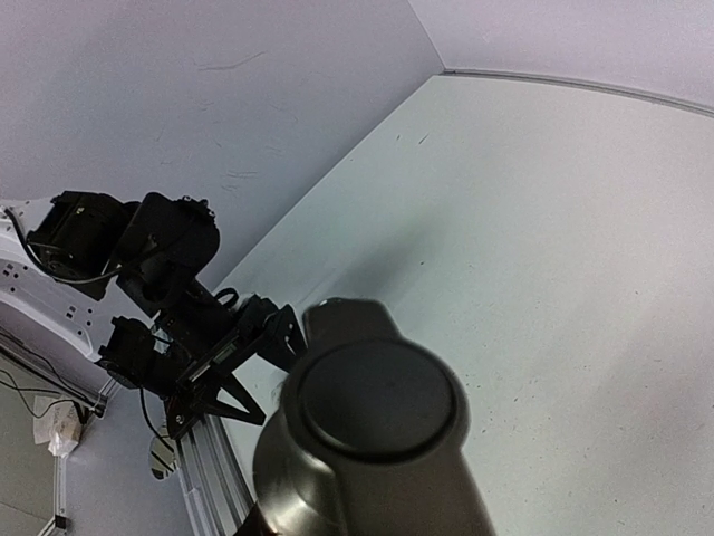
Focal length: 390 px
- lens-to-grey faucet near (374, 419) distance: 0.053 m
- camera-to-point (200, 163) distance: 0.615 m
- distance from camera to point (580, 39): 0.442 m
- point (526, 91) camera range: 0.529 m
